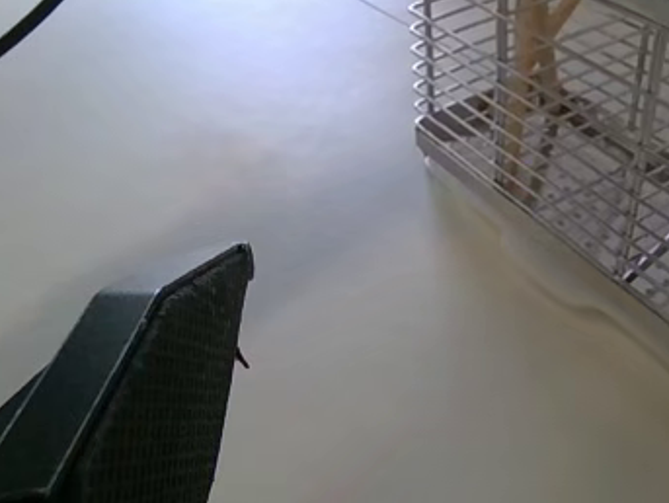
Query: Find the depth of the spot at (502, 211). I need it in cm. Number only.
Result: 35.1
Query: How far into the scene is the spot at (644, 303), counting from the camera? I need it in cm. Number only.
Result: 28.4
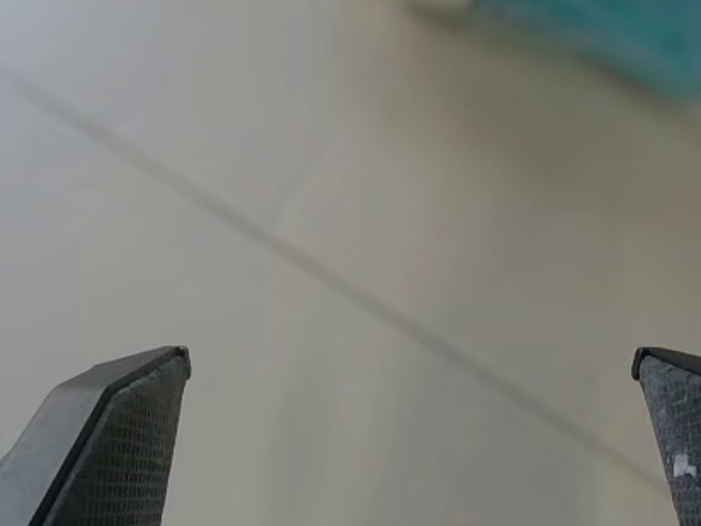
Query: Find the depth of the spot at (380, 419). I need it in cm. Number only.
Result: 24.2
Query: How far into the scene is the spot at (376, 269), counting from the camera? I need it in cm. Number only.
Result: 27.6
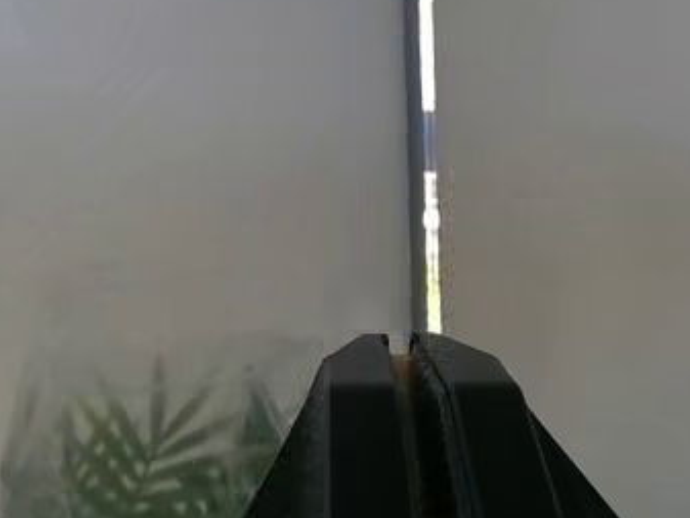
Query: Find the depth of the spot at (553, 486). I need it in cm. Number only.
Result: 6.8
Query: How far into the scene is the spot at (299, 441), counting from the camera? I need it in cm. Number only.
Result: 7.4
